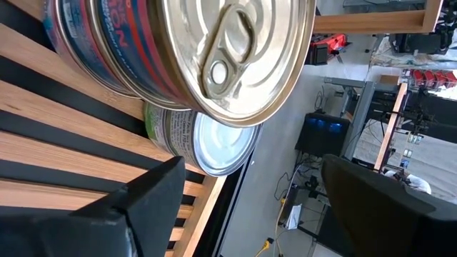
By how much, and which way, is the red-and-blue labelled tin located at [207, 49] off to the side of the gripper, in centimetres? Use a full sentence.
The left/right displacement of the red-and-blue labelled tin located at [207, 49] relative to the tool tip is 1.7 cm left.
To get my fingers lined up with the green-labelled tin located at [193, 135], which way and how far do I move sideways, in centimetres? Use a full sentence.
The side offset from the fingertips to the green-labelled tin located at [193, 135] works out to 3.4 cm left.
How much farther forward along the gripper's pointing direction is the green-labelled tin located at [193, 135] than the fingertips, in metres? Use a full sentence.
The fingertips would draw even with the green-labelled tin located at [193, 135] after a forward move of 0.051 m.
